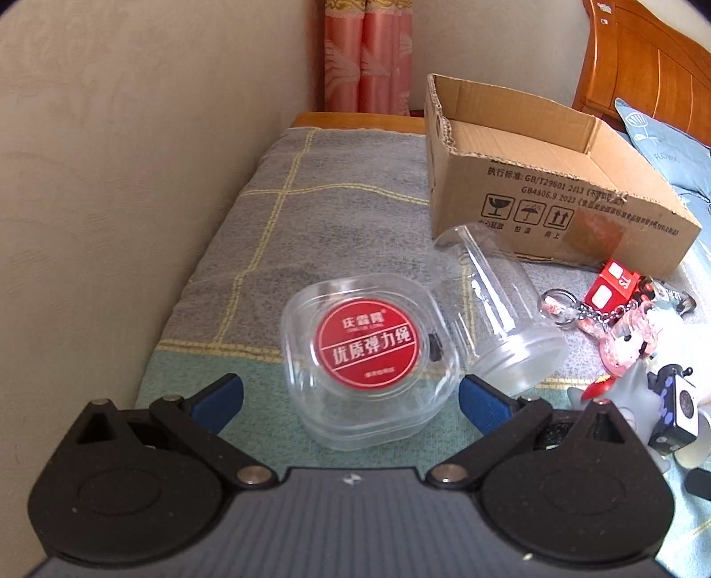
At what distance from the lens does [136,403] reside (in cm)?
15.7

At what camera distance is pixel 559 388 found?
6.43 inches

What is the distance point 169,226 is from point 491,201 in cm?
21.1

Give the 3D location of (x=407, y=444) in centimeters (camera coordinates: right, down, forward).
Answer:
(2.7, 7.0, 14.8)

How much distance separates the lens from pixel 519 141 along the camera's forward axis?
346mm

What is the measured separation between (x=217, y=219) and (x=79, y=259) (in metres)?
0.15

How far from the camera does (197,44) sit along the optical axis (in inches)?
6.70

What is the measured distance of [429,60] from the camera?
996 mm

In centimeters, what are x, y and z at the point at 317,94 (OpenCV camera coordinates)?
(-7.0, -41.5, 58.0)

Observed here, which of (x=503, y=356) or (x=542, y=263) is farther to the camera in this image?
(x=542, y=263)

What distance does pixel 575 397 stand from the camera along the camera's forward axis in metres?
0.14

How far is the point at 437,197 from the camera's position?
20.4cm

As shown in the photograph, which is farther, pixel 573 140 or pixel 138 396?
pixel 573 140

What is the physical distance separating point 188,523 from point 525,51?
147.5 centimetres

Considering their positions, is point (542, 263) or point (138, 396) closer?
point (138, 396)

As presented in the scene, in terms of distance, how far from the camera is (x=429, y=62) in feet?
3.29

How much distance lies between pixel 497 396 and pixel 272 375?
0.371 ft
